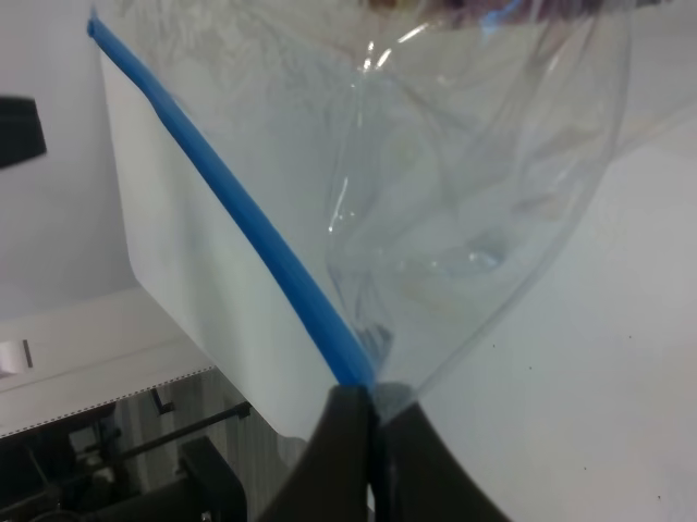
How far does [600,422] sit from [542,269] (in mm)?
65

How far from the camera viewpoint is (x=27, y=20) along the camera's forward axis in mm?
677

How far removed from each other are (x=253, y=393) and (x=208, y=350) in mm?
94

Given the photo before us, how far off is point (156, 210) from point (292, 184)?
303 mm

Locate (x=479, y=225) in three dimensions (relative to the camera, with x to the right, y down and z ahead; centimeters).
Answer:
(6.0, -1.8, 29.6)

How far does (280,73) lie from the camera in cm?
41.3

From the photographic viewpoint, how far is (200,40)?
498mm

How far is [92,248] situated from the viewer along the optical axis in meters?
0.848

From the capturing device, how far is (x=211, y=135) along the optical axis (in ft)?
1.703

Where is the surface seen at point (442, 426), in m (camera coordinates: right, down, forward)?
(0.052, 0.087, 0.354)

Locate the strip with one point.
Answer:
(251, 228)

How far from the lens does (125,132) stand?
71.2 centimetres

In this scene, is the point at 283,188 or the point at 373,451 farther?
the point at 283,188

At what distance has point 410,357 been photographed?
36.0cm

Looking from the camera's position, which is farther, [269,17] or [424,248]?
[269,17]

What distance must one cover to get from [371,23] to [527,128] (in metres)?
0.109

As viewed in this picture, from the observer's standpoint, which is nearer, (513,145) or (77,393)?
(513,145)

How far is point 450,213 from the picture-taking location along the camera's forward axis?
31.0 centimetres
